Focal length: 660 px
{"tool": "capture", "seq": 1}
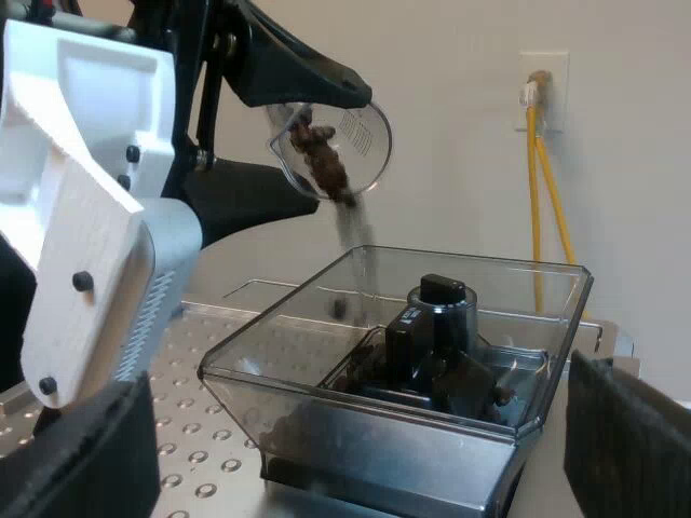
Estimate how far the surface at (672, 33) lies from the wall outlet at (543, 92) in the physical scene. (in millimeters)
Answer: 187
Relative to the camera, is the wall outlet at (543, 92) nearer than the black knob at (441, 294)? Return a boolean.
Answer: False
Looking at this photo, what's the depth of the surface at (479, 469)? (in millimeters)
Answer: 239
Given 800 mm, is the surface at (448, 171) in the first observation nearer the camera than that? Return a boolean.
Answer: False
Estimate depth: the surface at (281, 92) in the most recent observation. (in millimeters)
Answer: 252
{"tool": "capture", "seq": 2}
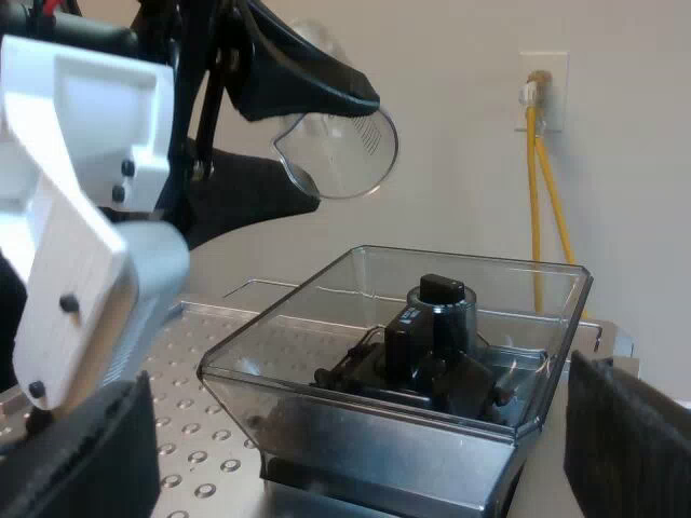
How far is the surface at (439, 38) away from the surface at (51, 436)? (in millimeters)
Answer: 1044
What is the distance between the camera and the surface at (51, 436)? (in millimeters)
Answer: 80
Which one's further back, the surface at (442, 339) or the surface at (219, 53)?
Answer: surface at (442, 339)
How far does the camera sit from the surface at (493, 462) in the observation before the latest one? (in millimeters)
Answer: 233
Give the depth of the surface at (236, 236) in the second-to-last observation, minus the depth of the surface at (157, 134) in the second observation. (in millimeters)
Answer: 1113
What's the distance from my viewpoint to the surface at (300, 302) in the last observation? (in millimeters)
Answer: 351
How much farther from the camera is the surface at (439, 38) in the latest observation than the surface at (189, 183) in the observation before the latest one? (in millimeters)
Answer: 779
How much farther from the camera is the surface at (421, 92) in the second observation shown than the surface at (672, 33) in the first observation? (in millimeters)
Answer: 162
